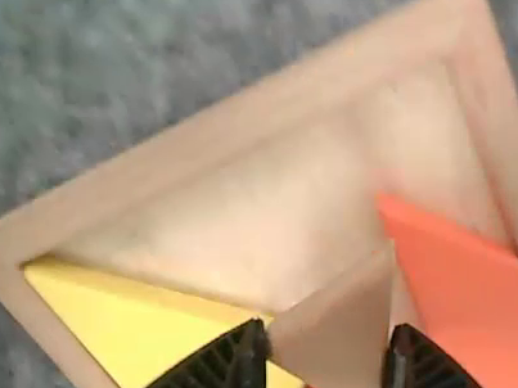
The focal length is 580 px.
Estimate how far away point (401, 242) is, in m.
0.127
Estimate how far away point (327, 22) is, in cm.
11.4
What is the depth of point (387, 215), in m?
0.124
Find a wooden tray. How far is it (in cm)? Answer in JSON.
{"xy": [243, 206], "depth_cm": 13.0}
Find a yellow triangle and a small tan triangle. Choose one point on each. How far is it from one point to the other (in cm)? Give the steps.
Yellow triangle: pixel (140, 328), depth ≈ 13.7 cm
Small tan triangle: pixel (329, 339), depth ≈ 11.9 cm
Gap in the image plane ≈ 4.4 cm
Depth gap = 13.7 - 11.9 = 1.8 cm
Distance = sqrt(gap in the image plane^2 + depth gap^2) = sqrt(4.4^2 + 1.8^2) = 4.8 cm
